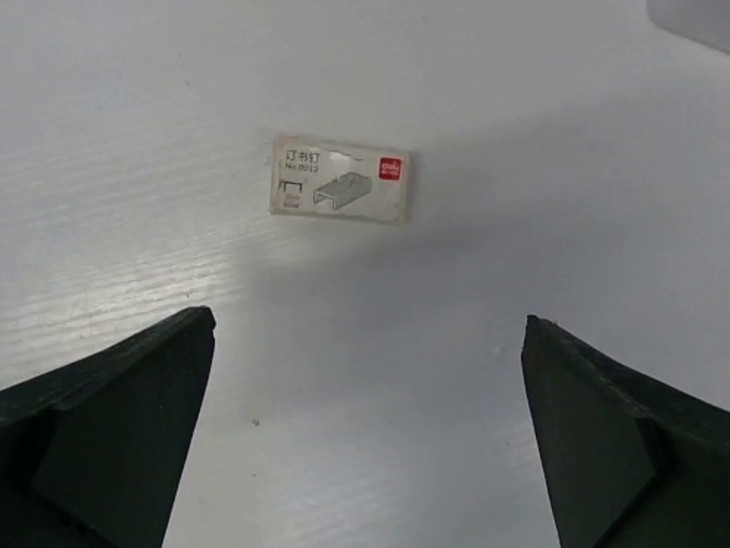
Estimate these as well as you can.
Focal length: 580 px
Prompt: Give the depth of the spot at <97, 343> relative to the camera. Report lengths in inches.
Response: 9.4 inches.

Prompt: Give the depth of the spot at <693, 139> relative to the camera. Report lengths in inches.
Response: 9.9 inches.

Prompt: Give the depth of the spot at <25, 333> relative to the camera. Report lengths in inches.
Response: 9.3 inches.

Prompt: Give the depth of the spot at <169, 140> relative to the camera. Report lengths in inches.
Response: 9.3 inches.

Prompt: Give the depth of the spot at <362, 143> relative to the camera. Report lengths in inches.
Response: 9.5 inches.

